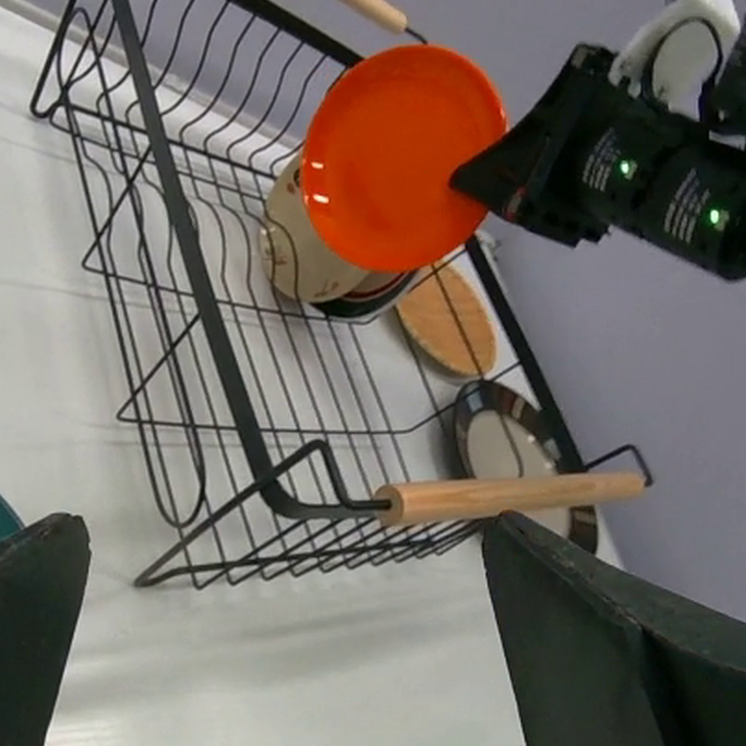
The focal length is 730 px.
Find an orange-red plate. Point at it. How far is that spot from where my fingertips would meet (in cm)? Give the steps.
Where the fingertips would meet: pixel (287, 528), depth ~ 14.9 cm
Orange-red plate: pixel (399, 154), depth ~ 49.1 cm
Ahead = object depth - fingertip depth = 49.1 - 14.9 = 34.2 cm
Right of the fingertips ~ 6.3 cm
Down from the fingertips ~ -21.8 cm
Distance = sqrt(ahead**2 + right**2 + down**2) = sqrt(34.2**2 + 6.3**2 + (-21.8)**2) = 41.0 cm
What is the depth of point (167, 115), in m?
0.674
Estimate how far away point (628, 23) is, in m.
0.786
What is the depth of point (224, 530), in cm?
48.5
